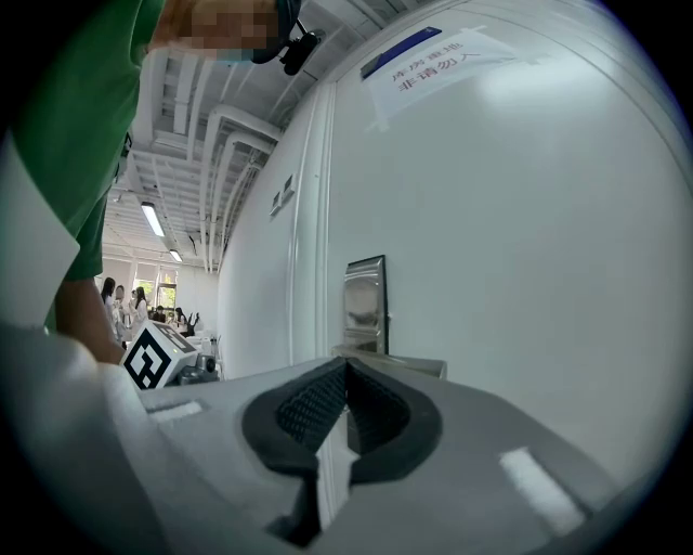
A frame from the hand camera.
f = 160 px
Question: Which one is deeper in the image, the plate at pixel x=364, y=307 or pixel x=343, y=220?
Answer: Pixel x=343, y=220

